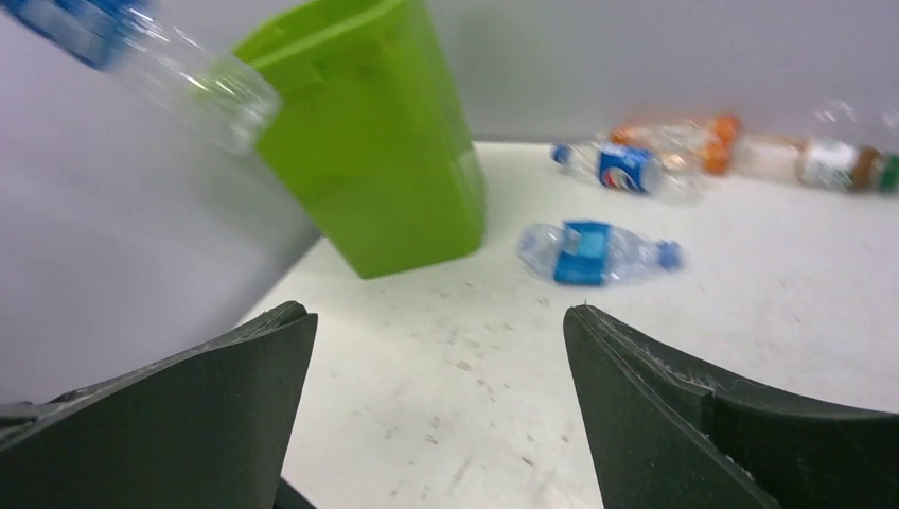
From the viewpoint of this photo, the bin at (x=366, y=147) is 0.592 metres away.
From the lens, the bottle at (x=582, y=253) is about 0.605 metres away.
